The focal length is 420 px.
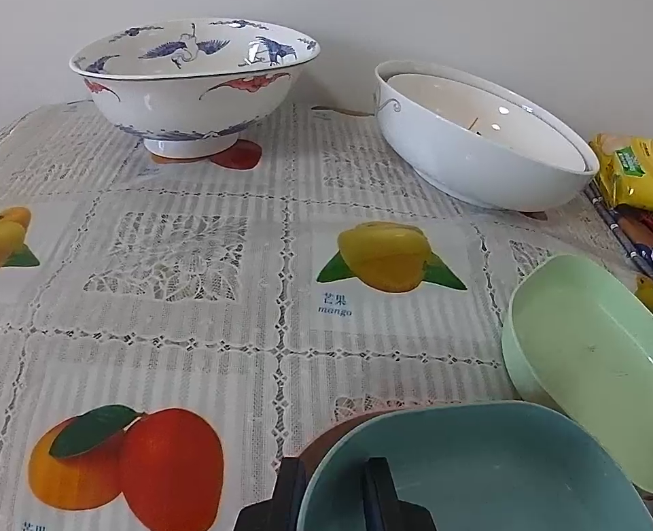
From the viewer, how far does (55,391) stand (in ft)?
0.490

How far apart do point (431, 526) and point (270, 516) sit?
0.037 meters

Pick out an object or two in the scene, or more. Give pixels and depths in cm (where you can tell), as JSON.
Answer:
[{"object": "pink plate", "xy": [333, 435]}, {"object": "blue-patterned bowl", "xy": [193, 82], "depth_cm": 21.5}]

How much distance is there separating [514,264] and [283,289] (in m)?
0.154

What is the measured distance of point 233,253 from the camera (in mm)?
224

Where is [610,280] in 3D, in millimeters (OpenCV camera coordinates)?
(192, -1, 239)

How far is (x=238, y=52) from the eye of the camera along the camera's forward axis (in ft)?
1.116

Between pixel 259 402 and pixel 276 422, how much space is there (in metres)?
0.011

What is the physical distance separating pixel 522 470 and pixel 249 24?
0.385 meters

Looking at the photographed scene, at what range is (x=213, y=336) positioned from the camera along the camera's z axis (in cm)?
18.4

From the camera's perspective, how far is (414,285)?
22.8cm

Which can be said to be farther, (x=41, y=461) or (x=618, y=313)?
(x=618, y=313)

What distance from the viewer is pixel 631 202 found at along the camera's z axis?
35.1 cm

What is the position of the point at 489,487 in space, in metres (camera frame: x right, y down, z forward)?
(0.060, 0.078, 0.128)

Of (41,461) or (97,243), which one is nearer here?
(41,461)

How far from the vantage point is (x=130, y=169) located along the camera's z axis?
10.82 inches

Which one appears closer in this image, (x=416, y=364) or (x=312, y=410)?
(x=312, y=410)

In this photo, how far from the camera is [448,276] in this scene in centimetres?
23.8
